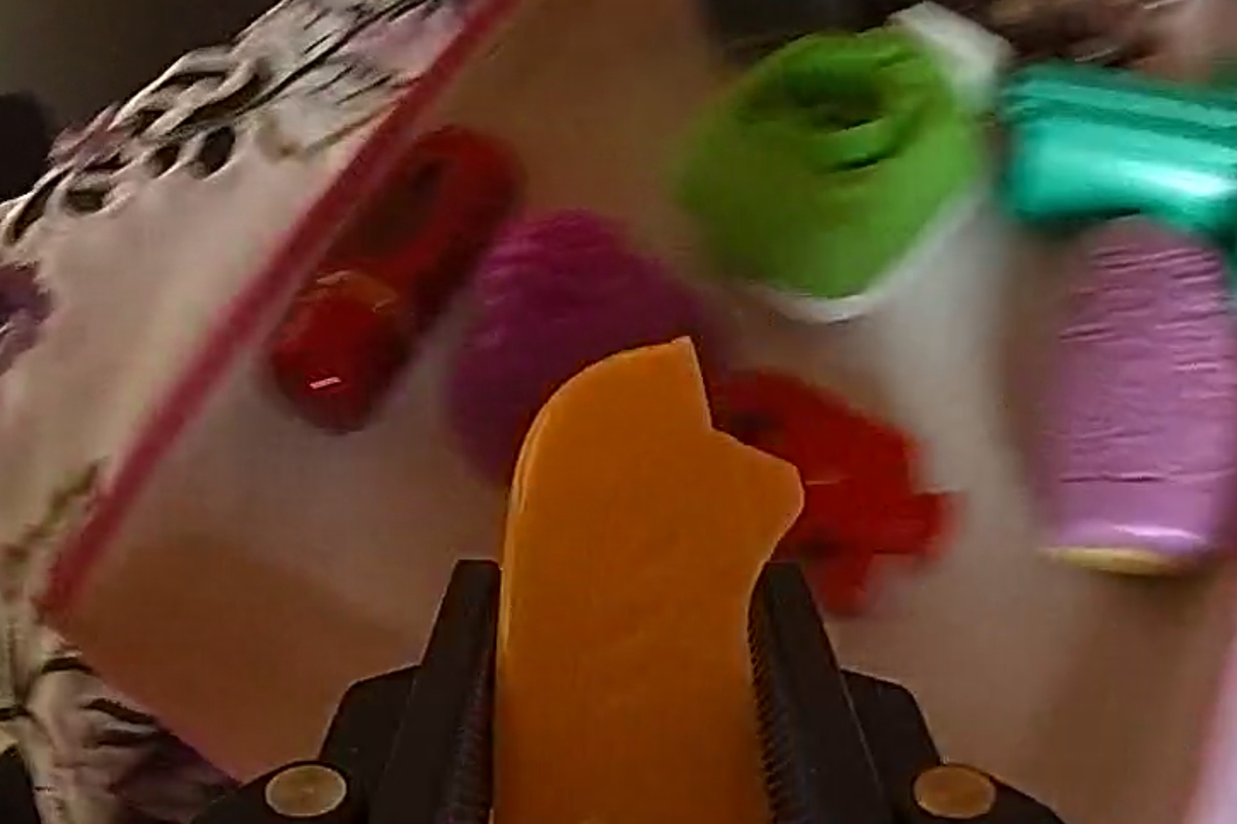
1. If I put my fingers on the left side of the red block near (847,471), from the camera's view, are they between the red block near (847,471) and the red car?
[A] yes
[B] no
A
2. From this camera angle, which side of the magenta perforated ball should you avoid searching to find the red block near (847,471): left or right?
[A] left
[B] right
A
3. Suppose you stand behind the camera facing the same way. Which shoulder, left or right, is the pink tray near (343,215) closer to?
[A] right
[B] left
B
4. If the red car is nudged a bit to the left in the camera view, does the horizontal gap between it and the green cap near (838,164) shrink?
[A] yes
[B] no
B
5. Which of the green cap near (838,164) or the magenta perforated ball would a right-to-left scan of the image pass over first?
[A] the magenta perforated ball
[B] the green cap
B
